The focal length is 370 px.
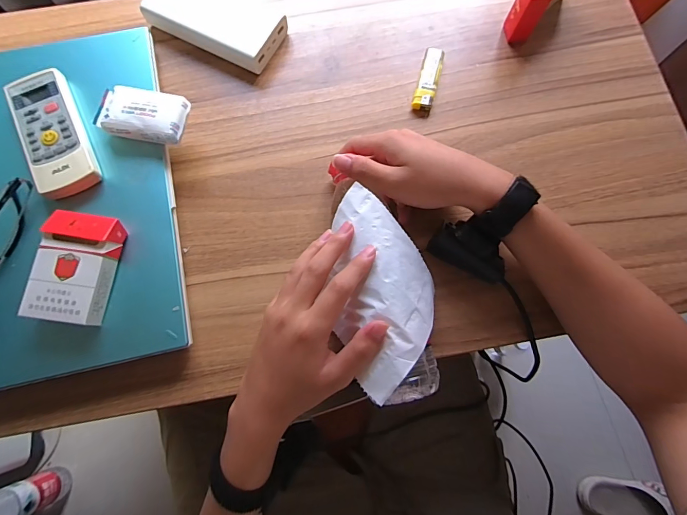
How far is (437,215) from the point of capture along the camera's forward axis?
1.232 feet

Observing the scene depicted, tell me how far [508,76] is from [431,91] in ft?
0.316

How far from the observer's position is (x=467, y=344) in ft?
1.162

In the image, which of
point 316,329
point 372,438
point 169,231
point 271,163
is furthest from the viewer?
point 372,438

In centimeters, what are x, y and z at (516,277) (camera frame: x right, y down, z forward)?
(16.8, 2.0, 35.7)

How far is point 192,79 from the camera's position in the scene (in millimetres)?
421

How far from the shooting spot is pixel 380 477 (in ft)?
1.616

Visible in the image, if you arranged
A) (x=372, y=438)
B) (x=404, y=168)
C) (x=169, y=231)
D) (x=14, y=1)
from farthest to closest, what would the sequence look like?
(x=14, y=1) > (x=372, y=438) > (x=169, y=231) > (x=404, y=168)

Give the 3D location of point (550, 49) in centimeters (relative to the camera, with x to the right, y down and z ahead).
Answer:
(24.1, -24.2, 42.7)

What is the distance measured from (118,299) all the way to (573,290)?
0.402 m

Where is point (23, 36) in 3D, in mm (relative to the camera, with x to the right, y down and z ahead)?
(-381, -263, 437)

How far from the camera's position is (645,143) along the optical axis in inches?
15.79

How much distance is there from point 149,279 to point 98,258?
0.144 feet

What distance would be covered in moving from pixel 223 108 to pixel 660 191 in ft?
1.573

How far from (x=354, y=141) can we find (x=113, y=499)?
1.251 metres

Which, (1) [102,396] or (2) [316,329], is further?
(1) [102,396]

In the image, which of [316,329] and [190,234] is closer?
[316,329]

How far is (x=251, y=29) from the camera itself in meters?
0.417

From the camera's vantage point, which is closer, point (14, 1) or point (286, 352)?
point (286, 352)

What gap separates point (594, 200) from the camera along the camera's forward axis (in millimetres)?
386

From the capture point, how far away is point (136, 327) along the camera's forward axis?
333 millimetres

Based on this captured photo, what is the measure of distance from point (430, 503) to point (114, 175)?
53.5 centimetres

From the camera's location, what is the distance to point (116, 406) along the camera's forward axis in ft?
1.134
